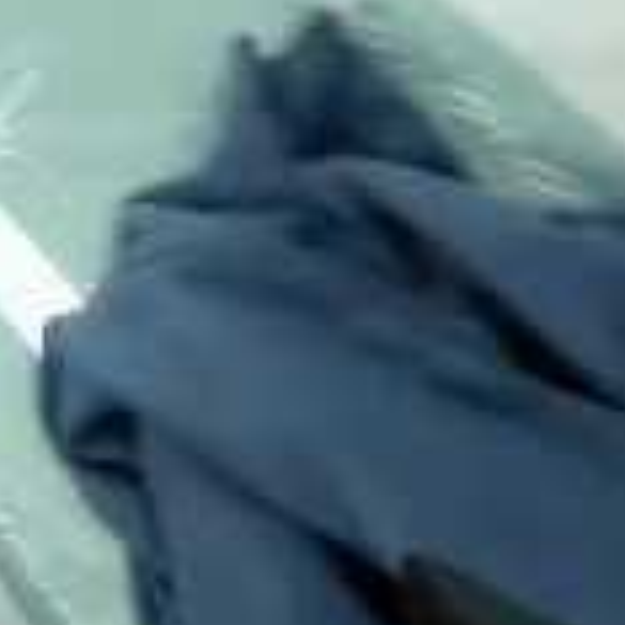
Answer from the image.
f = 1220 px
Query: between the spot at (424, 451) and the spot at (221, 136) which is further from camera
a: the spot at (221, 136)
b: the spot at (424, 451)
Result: a
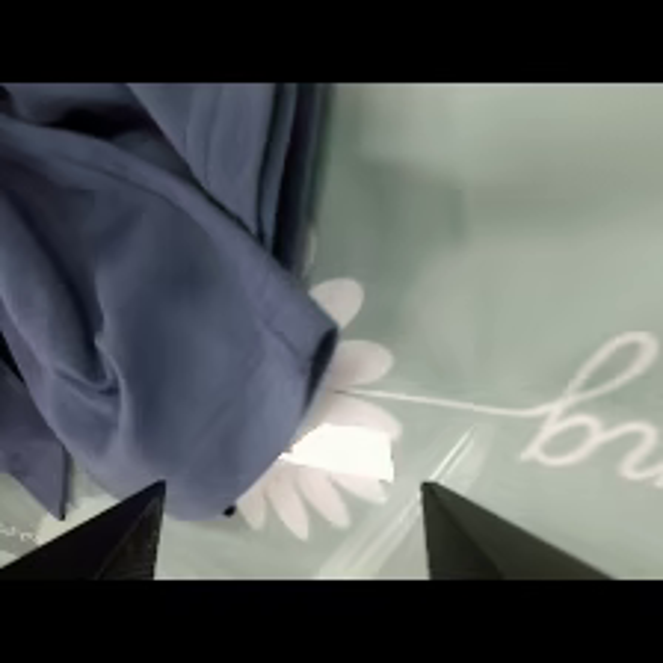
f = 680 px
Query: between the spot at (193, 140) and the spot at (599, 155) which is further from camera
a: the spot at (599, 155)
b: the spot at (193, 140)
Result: b
